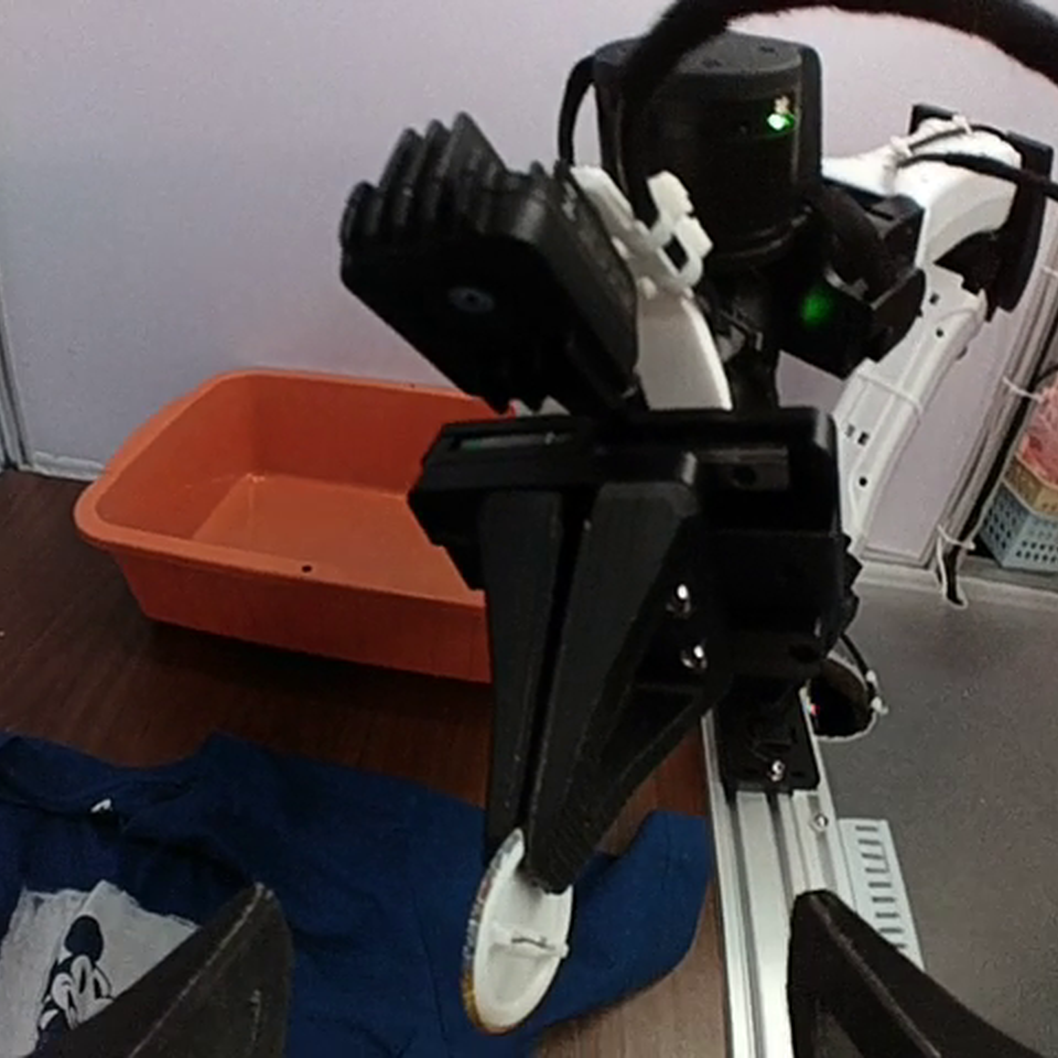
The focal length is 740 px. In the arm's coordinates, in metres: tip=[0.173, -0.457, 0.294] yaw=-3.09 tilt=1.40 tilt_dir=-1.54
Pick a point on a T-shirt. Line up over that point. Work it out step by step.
T-shirt: at (49, 869)
Going straight down, the gripper lands at: (514, 1021)
Error right in the picture ≈ -0.249 m
Error up in the picture ≈ 0.126 m
Picture right, in the arm's axes = (cos(yaw), sin(yaw)) = (cos(-3.09), sin(-3.09)) = (-0.999, -0.052)
Picture up, in the arm's axes = (-sin(yaw), cos(yaw)) = (0.052, -0.999)
Move = error right × picture right + error up × picture up = -0.249 × (-0.999, -0.052) + 0.126 × (0.052, -0.999) = (0.255, -0.113) m
New position = tip + move = (0.173, -0.457) + (0.255, -0.113) = (0.428, -0.570) m
Distance to move = √(0.255² + (-0.113)²) = 0.279 m
Already lined up (within 0.02 m)? 0.279 ≥ 0.02, so no
